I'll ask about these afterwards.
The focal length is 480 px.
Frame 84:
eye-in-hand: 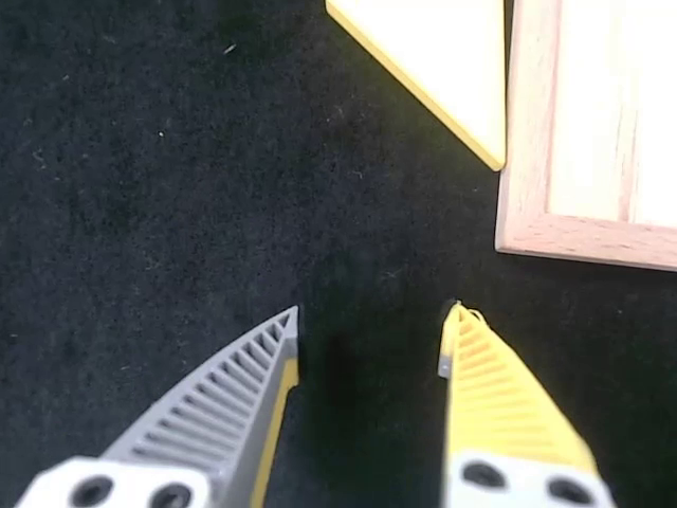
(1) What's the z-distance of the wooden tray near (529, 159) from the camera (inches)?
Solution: ~5.1 inches.
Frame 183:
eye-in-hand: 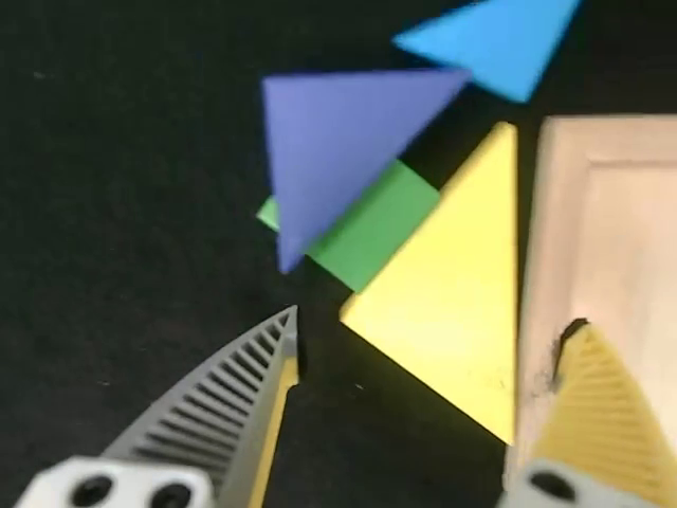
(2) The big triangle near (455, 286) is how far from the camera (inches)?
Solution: ~5.3 inches.
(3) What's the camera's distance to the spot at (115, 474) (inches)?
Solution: ~2.8 inches.
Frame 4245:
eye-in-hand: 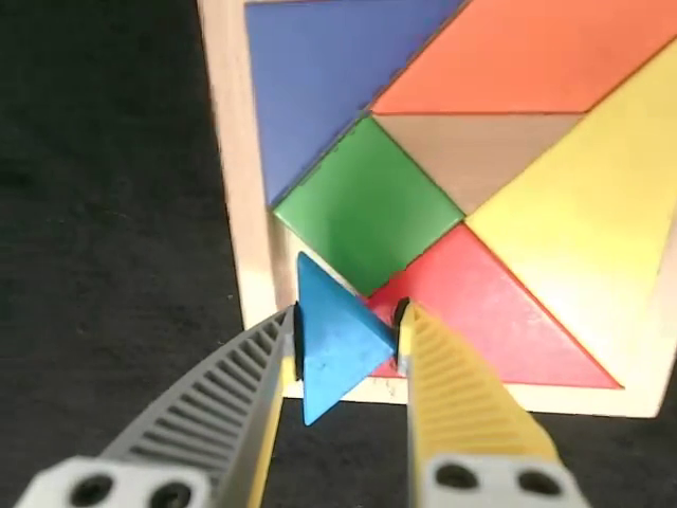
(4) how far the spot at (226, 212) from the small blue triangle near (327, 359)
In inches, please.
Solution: ~2.0 inches.
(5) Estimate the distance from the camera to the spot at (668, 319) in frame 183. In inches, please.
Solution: ~5.3 inches.
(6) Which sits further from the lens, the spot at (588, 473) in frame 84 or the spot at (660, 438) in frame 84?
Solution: The spot at (660, 438) in frame 84.
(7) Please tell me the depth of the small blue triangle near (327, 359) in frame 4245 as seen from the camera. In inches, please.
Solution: ~4.8 inches.
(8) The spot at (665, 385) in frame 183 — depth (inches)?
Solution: ~5.6 inches.
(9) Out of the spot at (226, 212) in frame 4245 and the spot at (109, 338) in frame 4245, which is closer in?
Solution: The spot at (226, 212) in frame 4245.
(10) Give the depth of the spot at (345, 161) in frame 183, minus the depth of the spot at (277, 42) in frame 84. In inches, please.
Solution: -1.1 inches.
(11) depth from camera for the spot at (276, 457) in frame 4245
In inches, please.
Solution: ~6.9 inches.
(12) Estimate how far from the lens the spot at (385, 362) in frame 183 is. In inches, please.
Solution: ~5.7 inches.
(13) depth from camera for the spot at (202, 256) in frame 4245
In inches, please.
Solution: ~5.7 inches.
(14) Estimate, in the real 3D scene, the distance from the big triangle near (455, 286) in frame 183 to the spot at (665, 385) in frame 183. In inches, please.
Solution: ~2.8 inches.
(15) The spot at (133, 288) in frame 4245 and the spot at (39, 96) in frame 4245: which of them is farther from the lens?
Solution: The spot at (133, 288) in frame 4245.
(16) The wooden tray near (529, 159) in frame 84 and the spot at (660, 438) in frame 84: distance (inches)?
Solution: ~3.2 inches.
